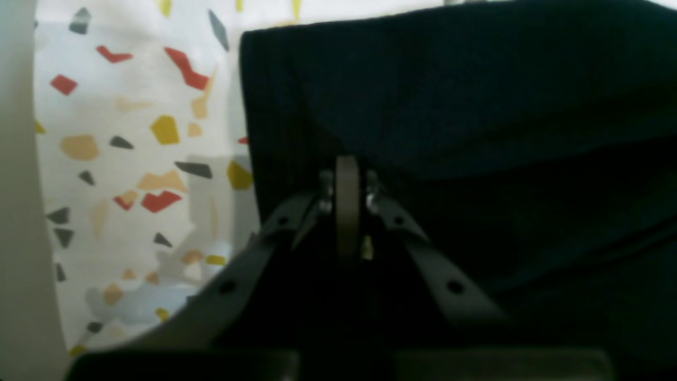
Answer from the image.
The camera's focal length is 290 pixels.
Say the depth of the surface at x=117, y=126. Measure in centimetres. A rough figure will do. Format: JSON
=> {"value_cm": 12}
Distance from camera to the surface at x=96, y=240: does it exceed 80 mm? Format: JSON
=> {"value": true}
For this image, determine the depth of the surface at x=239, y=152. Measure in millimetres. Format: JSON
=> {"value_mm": 123}
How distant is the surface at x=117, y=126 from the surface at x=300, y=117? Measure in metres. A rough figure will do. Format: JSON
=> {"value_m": 0.08}
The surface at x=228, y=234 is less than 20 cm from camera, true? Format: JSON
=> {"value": true}
